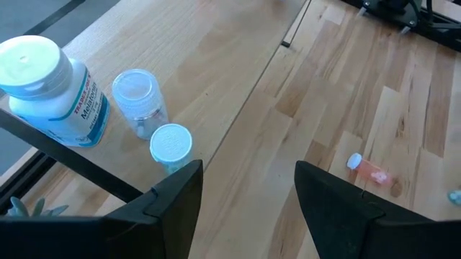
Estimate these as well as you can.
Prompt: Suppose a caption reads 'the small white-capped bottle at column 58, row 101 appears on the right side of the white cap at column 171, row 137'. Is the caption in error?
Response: yes

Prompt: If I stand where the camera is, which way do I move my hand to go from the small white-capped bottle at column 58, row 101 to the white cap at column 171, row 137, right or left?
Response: right

